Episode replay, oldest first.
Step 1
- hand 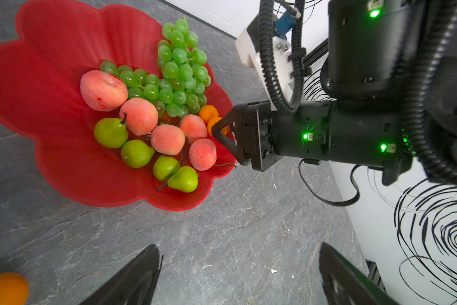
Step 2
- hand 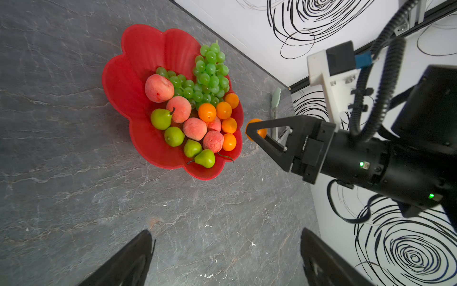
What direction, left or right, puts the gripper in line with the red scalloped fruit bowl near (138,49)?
left

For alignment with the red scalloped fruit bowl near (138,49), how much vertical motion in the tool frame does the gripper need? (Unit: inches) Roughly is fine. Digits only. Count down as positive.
-4

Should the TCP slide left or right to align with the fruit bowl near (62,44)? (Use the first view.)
left

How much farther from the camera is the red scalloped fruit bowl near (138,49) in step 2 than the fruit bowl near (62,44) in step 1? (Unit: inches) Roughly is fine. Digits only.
2

